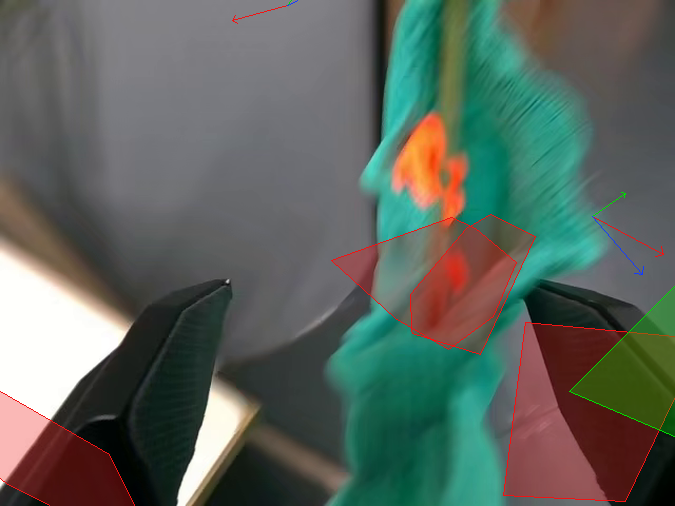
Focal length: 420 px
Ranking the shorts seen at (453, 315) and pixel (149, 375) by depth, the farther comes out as the shorts seen at (453, 315).
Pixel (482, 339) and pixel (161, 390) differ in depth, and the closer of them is pixel (161, 390).
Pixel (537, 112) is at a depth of 0.116 m.
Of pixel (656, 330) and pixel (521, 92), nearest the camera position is pixel (656, 330).
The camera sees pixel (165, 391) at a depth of 0.069 m.
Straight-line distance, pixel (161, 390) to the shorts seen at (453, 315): 0.062 m.
